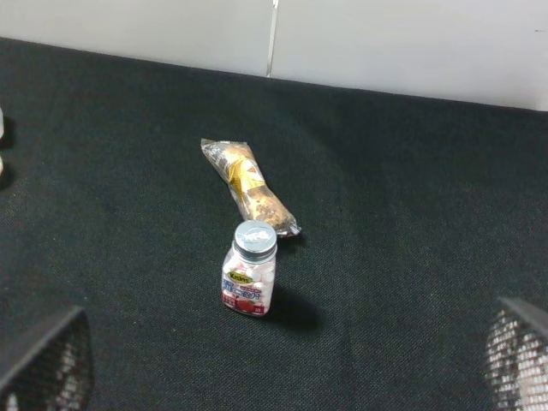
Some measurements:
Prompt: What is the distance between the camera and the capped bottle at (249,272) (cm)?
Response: 38.5 cm

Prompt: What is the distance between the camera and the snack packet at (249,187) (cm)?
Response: 47.3 cm

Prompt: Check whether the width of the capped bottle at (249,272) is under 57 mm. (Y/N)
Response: Y

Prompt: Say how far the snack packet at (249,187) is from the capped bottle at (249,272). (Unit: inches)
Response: 4.4 in

